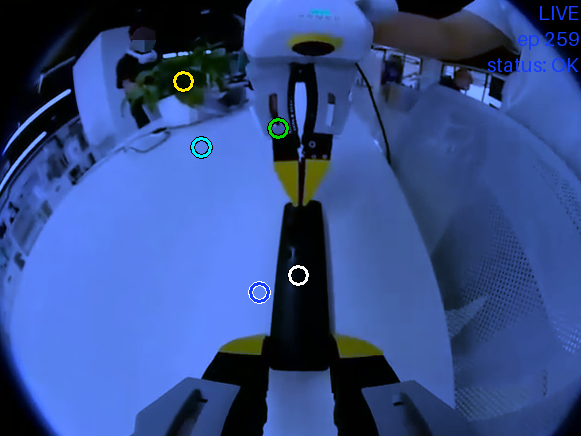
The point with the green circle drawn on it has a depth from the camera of 0.15 meters.
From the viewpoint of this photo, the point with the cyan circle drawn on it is 0.39 meters away.
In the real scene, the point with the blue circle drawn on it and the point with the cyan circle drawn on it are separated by 0.36 meters, point to point.
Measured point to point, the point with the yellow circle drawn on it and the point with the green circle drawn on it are 0.55 meters apart.
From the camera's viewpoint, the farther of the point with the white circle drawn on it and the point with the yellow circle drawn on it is the point with the yellow circle drawn on it.
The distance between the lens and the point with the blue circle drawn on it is 0.15 meters.
